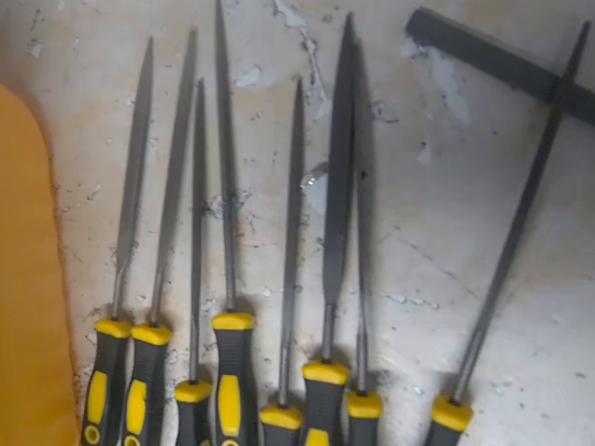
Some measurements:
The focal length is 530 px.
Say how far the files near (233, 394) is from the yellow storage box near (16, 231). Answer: Measured point to point, the files near (233, 394) and the yellow storage box near (16, 231) are 0.108 m apart.
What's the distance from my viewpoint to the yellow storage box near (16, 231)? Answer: The distance between the lens and the yellow storage box near (16, 231) is 0.199 m.
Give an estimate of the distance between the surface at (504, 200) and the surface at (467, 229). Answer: The straight-line distance between the surface at (504, 200) and the surface at (467, 229) is 0.013 m.
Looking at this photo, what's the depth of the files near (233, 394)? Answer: The z-distance from the camera to the files near (233, 394) is 0.203 m.
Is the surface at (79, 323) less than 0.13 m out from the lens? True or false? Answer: false
